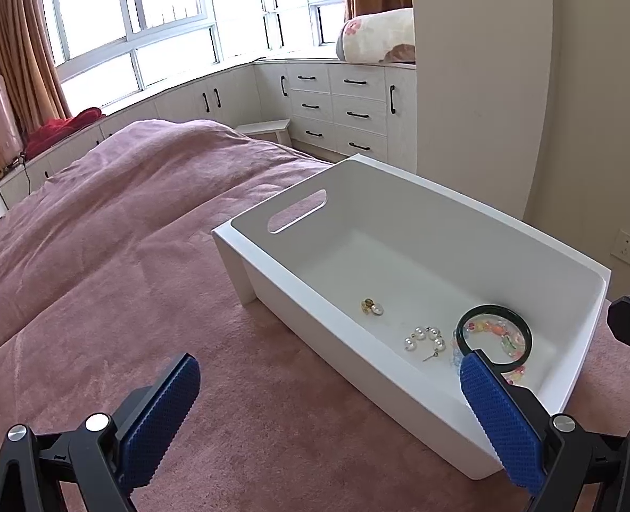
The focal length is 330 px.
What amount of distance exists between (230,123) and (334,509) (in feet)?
7.031

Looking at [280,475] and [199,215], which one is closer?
[280,475]

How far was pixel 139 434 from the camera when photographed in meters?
0.064

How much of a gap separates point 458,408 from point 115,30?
2685 millimetres

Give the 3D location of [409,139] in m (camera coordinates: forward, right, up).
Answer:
(1.320, 0.407, 0.509)

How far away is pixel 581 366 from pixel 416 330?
0.160 metres

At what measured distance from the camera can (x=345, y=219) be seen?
385mm

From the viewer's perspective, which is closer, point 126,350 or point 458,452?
point 458,452

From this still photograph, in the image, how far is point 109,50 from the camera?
5.318 ft

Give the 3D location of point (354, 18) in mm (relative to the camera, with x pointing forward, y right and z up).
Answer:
(1177, 165, 1065)

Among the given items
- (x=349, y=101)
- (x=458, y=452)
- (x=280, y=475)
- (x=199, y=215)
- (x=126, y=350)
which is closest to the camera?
(x=458, y=452)

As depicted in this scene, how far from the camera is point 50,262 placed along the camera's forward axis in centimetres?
45.7

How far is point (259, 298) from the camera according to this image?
1.115ft

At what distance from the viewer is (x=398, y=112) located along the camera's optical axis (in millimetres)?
1277

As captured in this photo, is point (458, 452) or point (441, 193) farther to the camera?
point (441, 193)

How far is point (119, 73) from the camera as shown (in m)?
1.796

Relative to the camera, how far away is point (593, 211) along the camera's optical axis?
0.680 m

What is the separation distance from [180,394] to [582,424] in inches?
11.36

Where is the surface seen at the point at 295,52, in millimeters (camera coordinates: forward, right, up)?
(1816, -137, 1310)

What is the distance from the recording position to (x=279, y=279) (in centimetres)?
22.2

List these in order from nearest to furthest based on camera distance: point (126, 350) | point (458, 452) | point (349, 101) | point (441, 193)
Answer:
point (458, 452) → point (441, 193) → point (126, 350) → point (349, 101)

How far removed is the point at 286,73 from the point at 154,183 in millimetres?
1426

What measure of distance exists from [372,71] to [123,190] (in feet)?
3.746
